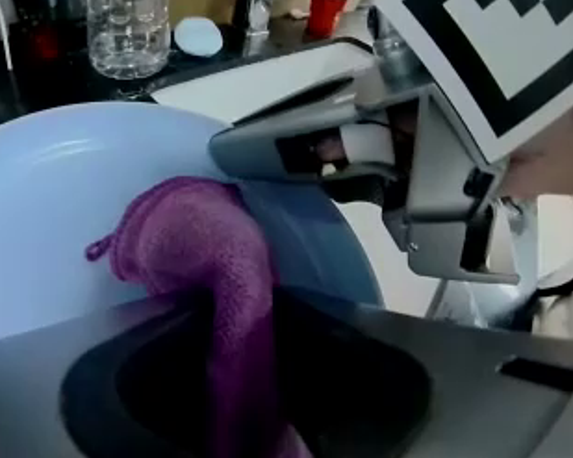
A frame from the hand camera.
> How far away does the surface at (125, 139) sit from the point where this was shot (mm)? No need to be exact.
158 millimetres.
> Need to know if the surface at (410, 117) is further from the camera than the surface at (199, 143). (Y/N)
N.
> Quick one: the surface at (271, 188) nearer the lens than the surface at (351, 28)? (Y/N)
Y.
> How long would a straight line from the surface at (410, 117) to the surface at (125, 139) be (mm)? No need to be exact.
166 millimetres.
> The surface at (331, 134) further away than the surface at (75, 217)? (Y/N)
N.
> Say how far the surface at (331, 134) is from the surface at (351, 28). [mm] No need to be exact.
548 millimetres.
